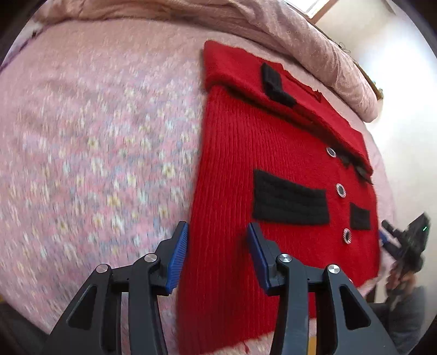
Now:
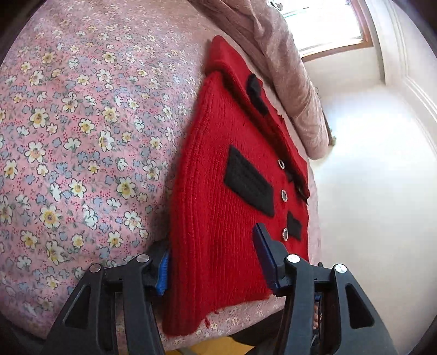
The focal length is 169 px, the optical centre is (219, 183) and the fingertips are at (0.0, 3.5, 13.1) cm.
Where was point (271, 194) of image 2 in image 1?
[322, 201]
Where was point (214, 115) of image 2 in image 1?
[224, 146]
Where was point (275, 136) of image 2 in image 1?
[315, 124]
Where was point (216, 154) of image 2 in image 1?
[237, 191]
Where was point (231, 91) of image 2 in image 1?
[241, 96]
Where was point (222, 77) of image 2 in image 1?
[225, 88]
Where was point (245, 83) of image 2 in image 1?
[257, 79]
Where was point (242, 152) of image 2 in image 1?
[272, 169]
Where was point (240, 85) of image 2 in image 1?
[250, 87]
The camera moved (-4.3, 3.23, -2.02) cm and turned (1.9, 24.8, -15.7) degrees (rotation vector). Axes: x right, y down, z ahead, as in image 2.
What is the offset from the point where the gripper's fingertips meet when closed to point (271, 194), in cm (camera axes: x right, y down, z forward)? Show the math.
Match in image 1: (322, 201)
Lens distortion: too large to triangulate
Depth ≈ 23.1 cm
Right of the camera ≈ 7.4 cm
Down from the camera ≈ 1.6 cm
From the fingertips = (right, down, depth) - fingertips = (7.4, 1.6, 23.1) - (0.0, 3.5, 13.1) = (7.4, -1.9, 10.0) cm
Would closing now pinch that exact spot? no
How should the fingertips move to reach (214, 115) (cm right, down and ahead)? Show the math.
Match in image 1: (224, 146)
Lens distortion: small
Without the rotation = (224, 146) rotated by (-1.9, -24.8, 15.7) degrees = (158, 142)
Parallax in x = 158 - 214 = -56 px
Pixels from centre = 158 - 219 = -61 px
Depth = (focal length * move right - pixels from centre * move ahead) / parallax = (169 * (-4.3) - (-61) * (-2.02)) / (-56) = (-726.7 - 123.22) / (-56) = -849.92 / (-56) = 15.2 cm
Right of the camera ≈ -0.5 cm
Down from the camera ≈ -6.5 cm
From the fingertips = (right, down, depth) - fingertips = (-0.5, -6.5, 15.2) - (0.0, 3.5, 13.1) = (-0.5, -10.0, 2.1) cm
Would closing now pinch that exact spot? no
